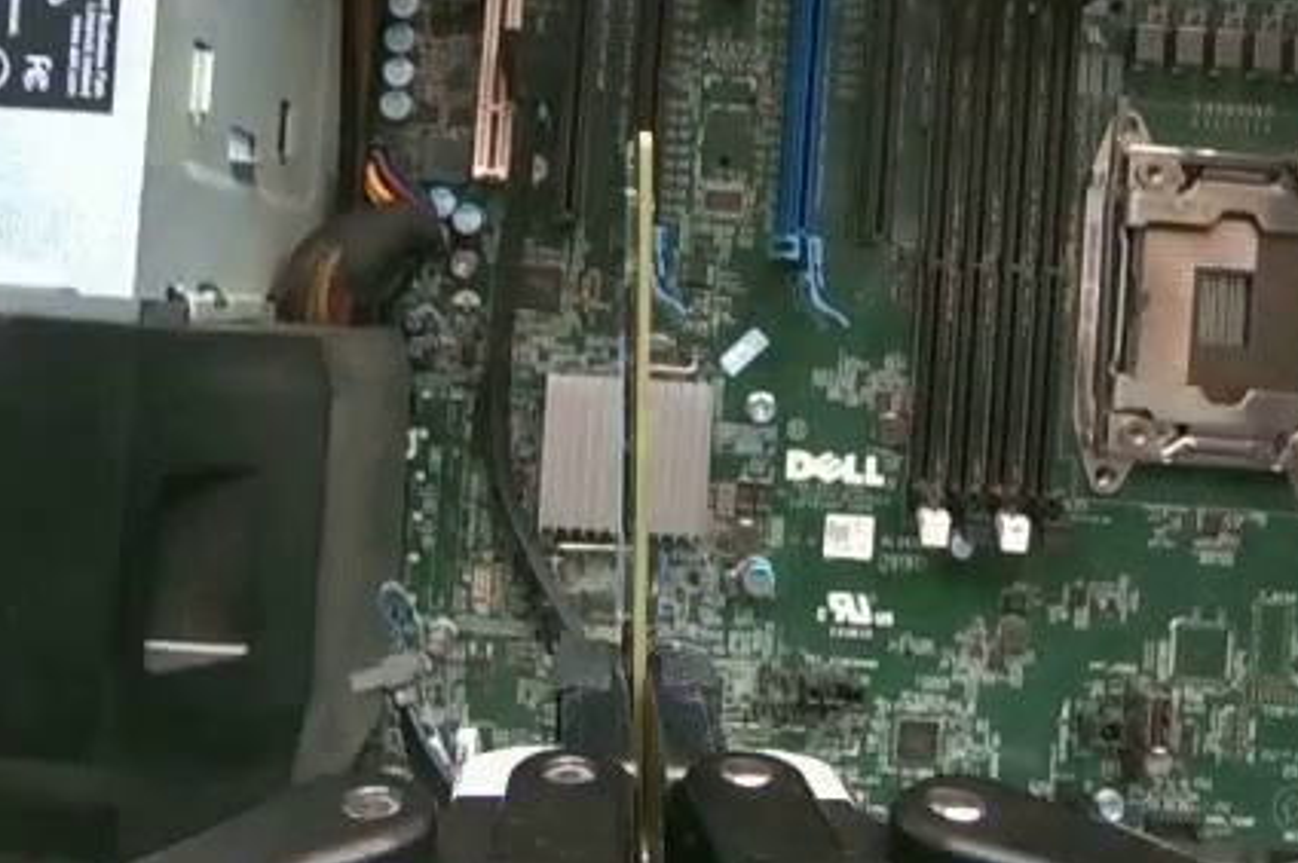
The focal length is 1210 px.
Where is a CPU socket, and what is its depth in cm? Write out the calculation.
Pixel: (1222, 261)
Opposite edges: (1214, 466), (1236, 154)
Size in pixels = √((1236 − 1214)² + (466 − 154)²) = 313 px
True size ≈ 8.3 cm
Depth = focal length × true size / size in pixels = 1210 × 8.3 / 313 = 32.1 cm
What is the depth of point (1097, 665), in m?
0.321
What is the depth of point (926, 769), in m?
0.322
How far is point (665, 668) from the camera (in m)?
0.145
